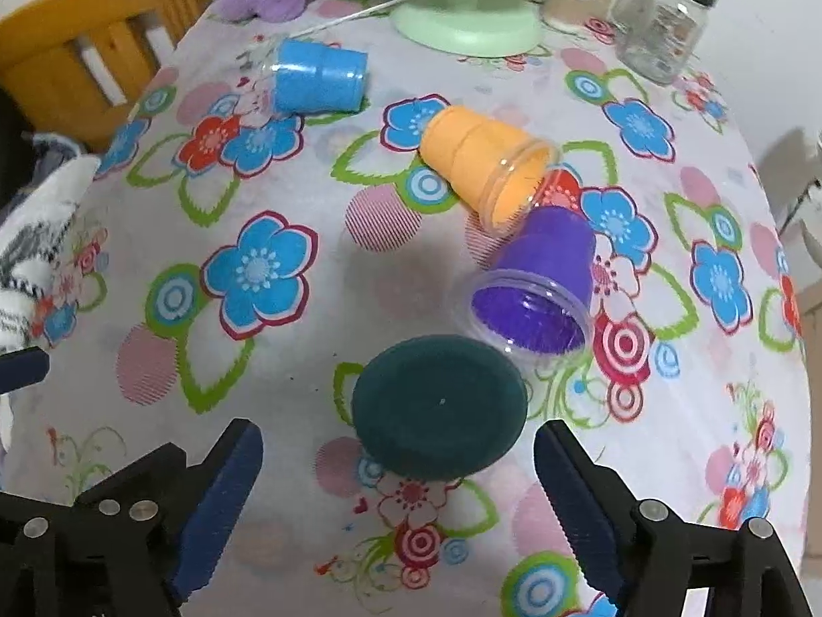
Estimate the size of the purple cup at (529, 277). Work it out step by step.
True size ≈ 9.1 cm
Endpoints: (526, 353), (533, 209)
Size in pixels = sqrt((533 - 526)^2 + (353 - 209)^2) = 144 px
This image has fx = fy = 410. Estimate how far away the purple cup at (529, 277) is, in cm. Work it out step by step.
Depth = focal length * true size / size in pixels = 410 * 9.1 / 144 = 25.9 cm
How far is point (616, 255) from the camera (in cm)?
28.1
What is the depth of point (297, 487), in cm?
23.0
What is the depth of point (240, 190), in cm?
30.2
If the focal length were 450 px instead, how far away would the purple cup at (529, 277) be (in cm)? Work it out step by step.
Depth = focal length * true size / size in pixels = 450 * 9.1 / 144 = 28.4 cm
